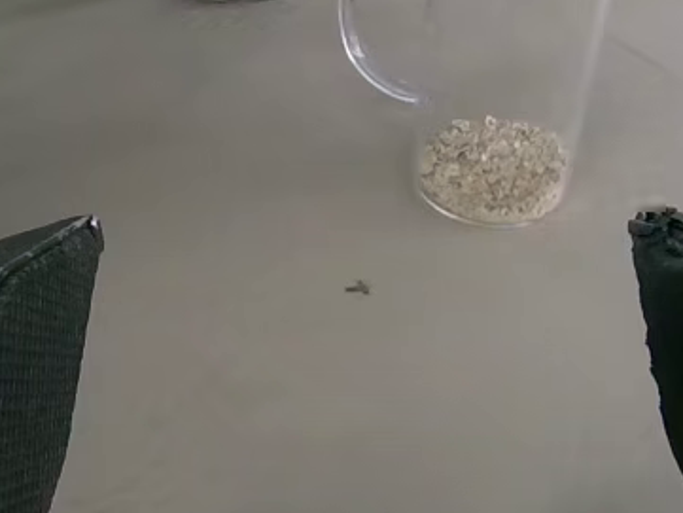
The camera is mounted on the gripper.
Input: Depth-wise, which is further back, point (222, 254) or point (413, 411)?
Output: point (222, 254)
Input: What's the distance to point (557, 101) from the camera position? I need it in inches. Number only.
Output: 10.0
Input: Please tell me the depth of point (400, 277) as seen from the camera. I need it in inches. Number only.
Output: 9.7
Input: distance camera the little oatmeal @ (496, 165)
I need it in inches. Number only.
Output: 10.5
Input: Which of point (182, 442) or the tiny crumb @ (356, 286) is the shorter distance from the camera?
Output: point (182, 442)
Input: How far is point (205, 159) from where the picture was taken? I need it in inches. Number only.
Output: 11.7
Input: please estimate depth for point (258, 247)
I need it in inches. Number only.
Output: 10.2
